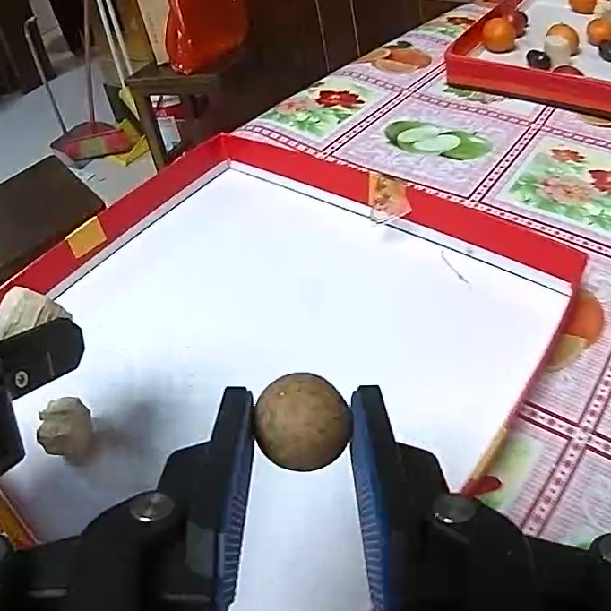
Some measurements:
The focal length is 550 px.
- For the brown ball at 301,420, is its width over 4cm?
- No.
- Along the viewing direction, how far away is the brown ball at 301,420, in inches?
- Roughly 4.2in.
